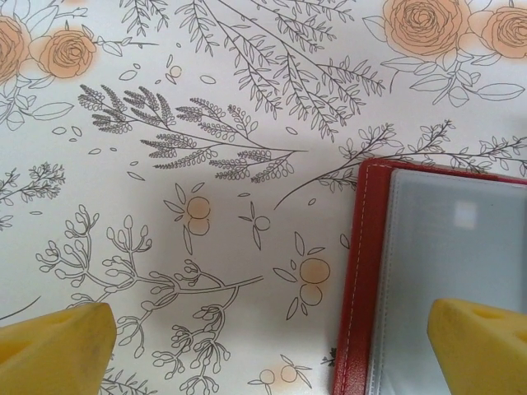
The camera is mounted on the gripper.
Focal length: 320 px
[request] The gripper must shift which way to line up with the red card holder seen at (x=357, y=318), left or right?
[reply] Right!
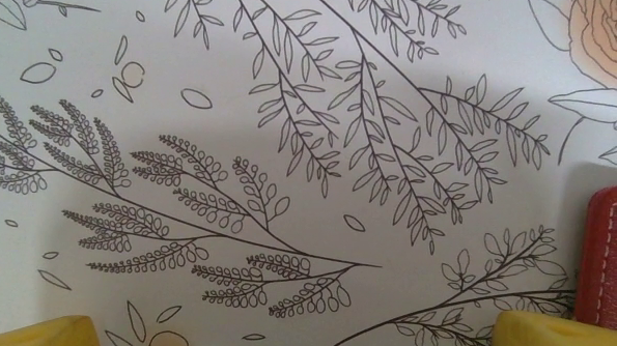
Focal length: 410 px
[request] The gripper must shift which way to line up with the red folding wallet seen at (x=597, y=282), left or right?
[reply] Right!
